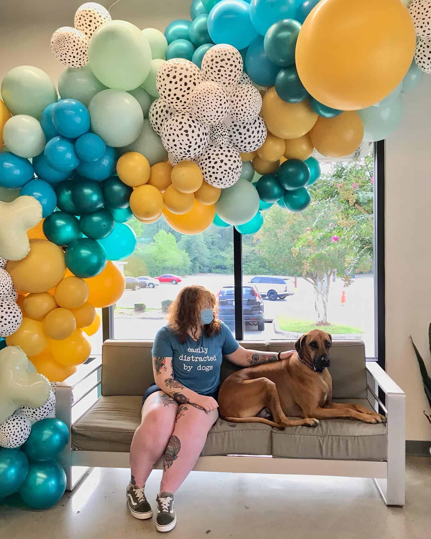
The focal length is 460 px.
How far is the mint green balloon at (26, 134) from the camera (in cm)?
217.0
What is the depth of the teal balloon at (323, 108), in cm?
212.9
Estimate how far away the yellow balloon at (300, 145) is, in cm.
238.9
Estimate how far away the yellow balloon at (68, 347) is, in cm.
245.1
